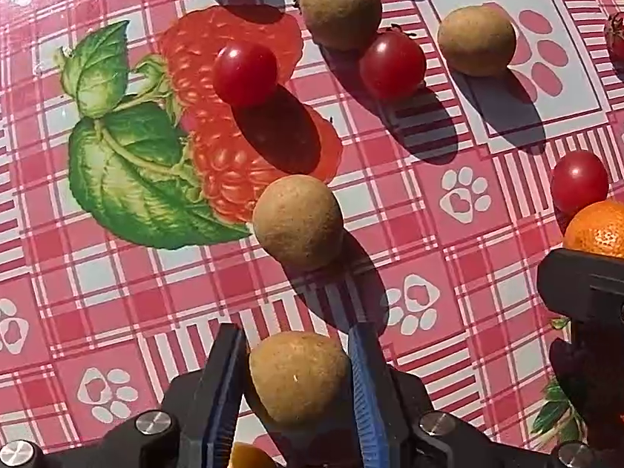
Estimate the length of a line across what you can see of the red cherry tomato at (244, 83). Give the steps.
Actual span ≈ 1.8 cm
Opposite edges: (244, 42), (244, 107)
Span in pixels = 107 - 42 = 65 px
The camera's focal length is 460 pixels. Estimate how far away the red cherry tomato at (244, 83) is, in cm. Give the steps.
Distance = focal length · actual span / span in pixels = 460 · 1.8 / 65 = 12.7 cm
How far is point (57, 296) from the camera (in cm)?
11.8
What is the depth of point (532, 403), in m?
0.133
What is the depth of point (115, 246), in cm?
12.2
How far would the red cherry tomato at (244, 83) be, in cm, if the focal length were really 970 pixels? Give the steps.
Distance = focal length · actual span / span in pixels = 970 · 1.8 / 65 = 26.9 cm
